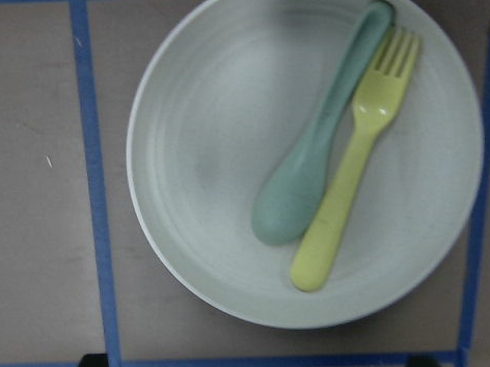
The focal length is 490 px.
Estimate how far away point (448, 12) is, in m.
0.28
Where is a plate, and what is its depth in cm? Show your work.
Location: (235, 83)
Edges: (127, 148), (482, 148)
Apparent span = 482 - 127 = 355 px
True span: about 20.4 cm
Depth = focal length * true span / apparent span = 490 * 20.4 / 355 = 28.2 cm
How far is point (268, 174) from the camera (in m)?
0.30
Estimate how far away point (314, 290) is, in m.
0.32
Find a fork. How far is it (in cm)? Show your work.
Location: (384, 81)
Edges: (297, 287), (406, 31)
Apparent span = sqrt((406 - 297)^2 + (287 - 31)^2) = 278 px
True span: about 16.4 cm
Depth = focal length * true span / apparent span = 490 * 16.4 / 278 = 28.9 cm
